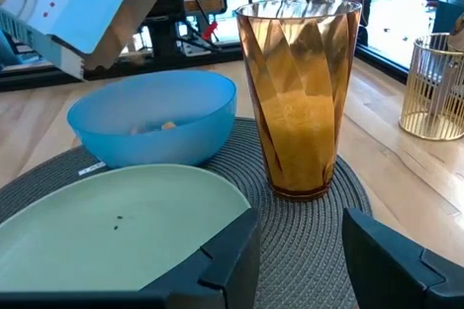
Measured sideways from the fingers, the position of the plate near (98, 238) is 16.2cm left.
In the gripper's frame, the plate sits relative to its pointing line, up or down, at 8.8cm down.
Projected onto the approach axis, the distance from the fingertips to the small blue bowl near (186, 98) comes to 33.6cm.
The horizontal offset in the image from the tool tip to the small blue bowl is 13.6cm left.
